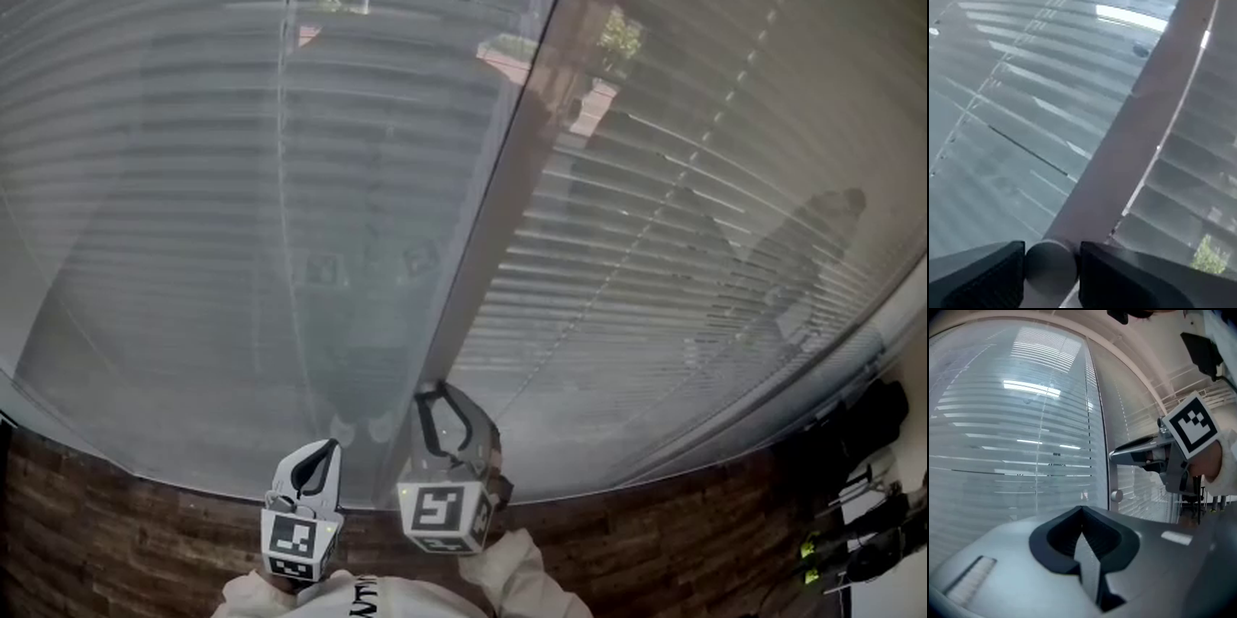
Can you tell how far the spot at pixel (x=993, y=269) is from the camera? (Unit: m) Leave out the unit.
0.069
Which is at less depth: the spot at pixel (x=965, y=264) or the small round grey knob near (x=1049, y=264)?
spot at pixel (x=965, y=264)
Estimate, in the real 3D scene, the distance from the spot at pixel (x=1161, y=263) to the small round grey knob near (x=1049, y=264). (Unit: m) Leave out the unit.
0.057
What's the distance from my viewpoint to the spot at pixel (x=1016, y=296)? (Unit: m) Leave out the unit.
0.090
0.029 m: is the spot at pixel (x=978, y=298) farther than that from the camera?
yes
How far is it from the spot at pixel (x=1016, y=296) over to the spot at pixel (x=965, y=264)? (Unit: m) Leave out the unit.
0.042
Guess how far the spot at pixel (x=980, y=263) is from the lens. (Unit: m) Leave out the unit.
0.069
